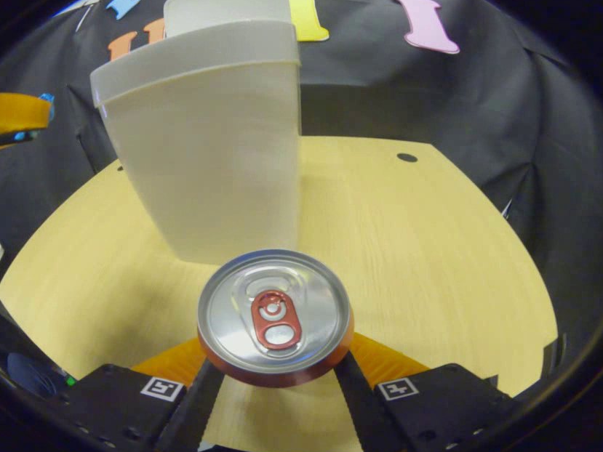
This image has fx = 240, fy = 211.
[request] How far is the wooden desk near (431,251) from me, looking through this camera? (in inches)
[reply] ~11.6 in
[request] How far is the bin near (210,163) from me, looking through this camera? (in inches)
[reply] ~7.3 in
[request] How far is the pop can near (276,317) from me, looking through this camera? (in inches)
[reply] ~3.3 in
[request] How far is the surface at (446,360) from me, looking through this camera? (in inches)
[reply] ~6.8 in
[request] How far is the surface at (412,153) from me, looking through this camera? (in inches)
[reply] ~21.5 in
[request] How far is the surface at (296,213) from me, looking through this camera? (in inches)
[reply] ~10.0 in
